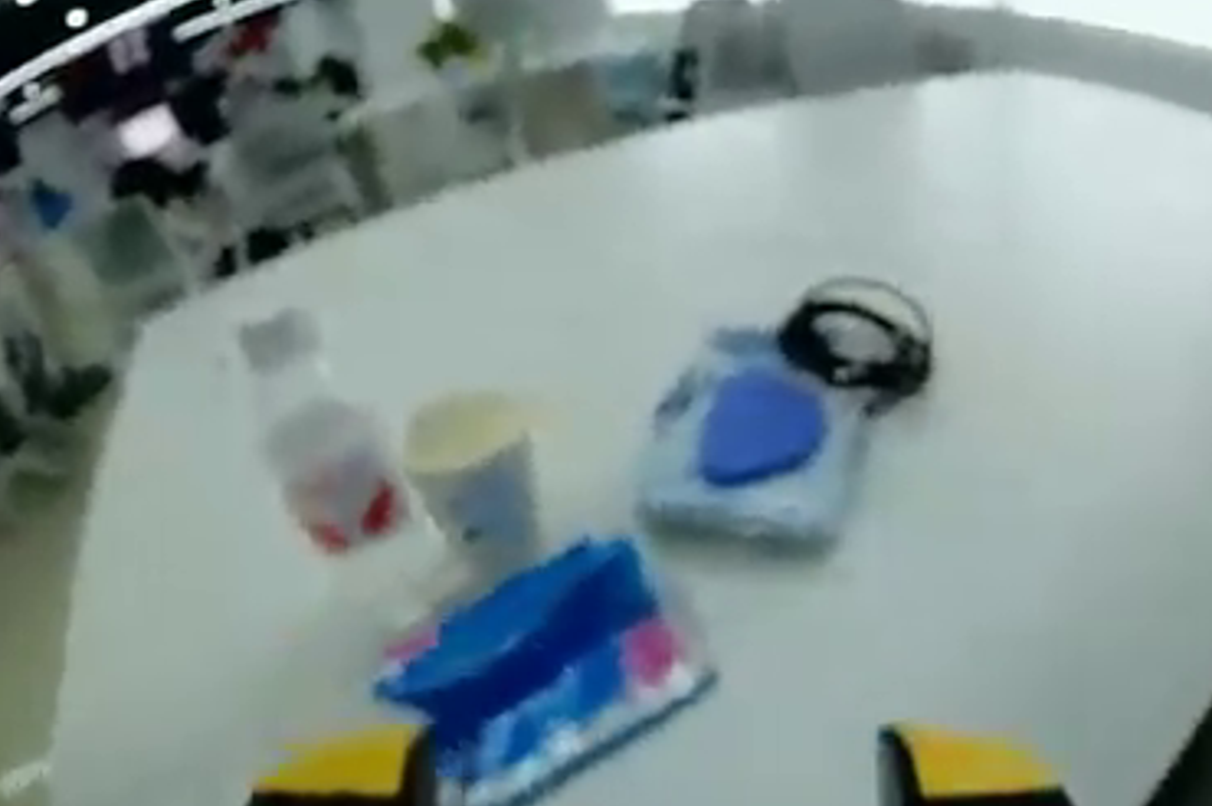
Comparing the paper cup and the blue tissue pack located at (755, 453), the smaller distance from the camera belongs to the paper cup.
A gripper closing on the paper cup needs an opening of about 5.6 centimeters.
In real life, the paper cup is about 9.4 centimeters long.
